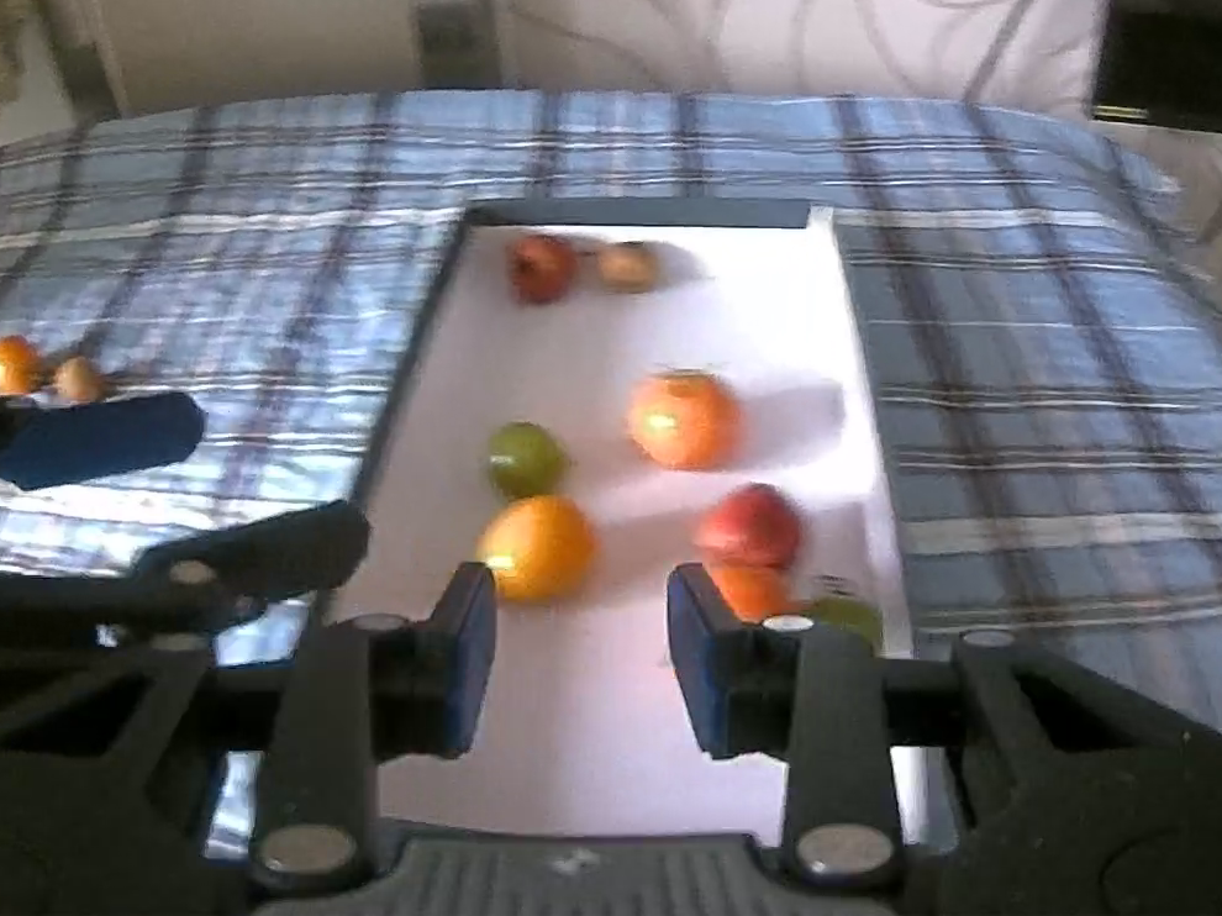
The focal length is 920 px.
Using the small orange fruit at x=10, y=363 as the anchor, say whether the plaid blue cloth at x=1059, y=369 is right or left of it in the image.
right
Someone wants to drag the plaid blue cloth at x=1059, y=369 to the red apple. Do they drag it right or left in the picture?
left
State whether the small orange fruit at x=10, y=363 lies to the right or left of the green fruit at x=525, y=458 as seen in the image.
left
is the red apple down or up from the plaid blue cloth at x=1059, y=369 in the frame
down
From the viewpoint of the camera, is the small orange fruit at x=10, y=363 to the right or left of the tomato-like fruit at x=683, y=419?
left
